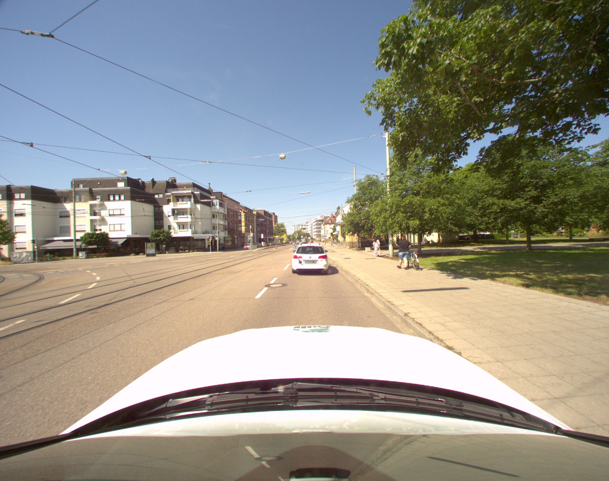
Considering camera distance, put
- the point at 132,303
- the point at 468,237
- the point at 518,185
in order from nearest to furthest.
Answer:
the point at 132,303 → the point at 518,185 → the point at 468,237

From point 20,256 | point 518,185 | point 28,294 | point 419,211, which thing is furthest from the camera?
point 20,256

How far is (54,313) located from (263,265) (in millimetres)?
10635

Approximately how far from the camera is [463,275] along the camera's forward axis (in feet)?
25.0

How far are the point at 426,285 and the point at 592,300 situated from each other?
9.86ft

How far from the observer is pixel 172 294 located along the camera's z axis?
289 inches

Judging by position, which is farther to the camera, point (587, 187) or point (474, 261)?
point (587, 187)

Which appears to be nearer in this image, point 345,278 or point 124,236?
point 345,278

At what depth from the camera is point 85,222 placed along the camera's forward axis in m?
41.3

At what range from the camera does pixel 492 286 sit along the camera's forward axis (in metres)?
5.87

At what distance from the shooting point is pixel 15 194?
38540mm

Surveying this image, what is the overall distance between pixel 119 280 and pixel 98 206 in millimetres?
43363

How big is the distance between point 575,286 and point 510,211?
15.7 metres

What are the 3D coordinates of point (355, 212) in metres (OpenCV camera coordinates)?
(5.83, -3.31, 28.44)

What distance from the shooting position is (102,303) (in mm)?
6568

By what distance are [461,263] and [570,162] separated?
43.6 ft

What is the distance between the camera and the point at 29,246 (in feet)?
126

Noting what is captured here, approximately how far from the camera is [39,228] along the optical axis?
39.5m

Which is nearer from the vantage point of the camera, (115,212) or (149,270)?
(149,270)

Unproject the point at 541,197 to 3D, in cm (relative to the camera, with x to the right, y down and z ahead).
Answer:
(1848, -324, 1812)

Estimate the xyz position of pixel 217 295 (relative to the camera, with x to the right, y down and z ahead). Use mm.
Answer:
(-2691, 1644, 6756)

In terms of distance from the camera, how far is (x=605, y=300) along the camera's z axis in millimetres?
4188

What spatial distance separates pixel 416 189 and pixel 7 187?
62.4m
